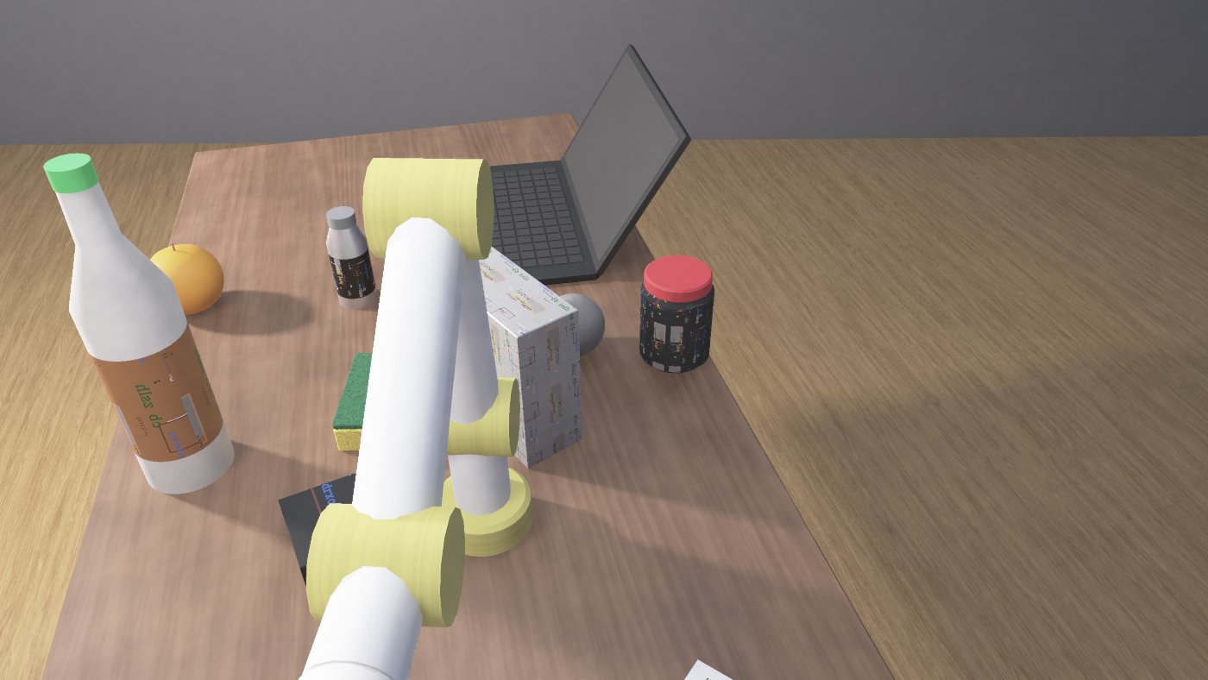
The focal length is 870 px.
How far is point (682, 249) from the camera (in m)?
2.810
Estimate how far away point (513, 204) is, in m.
1.167
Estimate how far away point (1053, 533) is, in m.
1.859
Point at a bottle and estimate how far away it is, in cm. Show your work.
Location: (139, 341)
Edges: (57, 157), (207, 485)
Span in pixels = sqrt((207 - 57)^2 + (485 - 157)^2) = 361 px
Actual span: about 30.4 cm
Depth = focal length * actual span / span in pixels = 870 * 30.4 / 361 = 73.3 cm
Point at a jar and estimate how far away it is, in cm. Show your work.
Location: (676, 313)
Edges: (675, 372), (678, 256)
Span in pixels = sqrt((678 - 675)^2 + (372 - 256)^2) = 116 px
Actual span: about 11.8 cm
Depth = focal length * actual span / span in pixels = 870 * 11.8 / 116 = 88.5 cm
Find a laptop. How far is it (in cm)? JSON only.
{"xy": [590, 182], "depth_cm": 114.5}
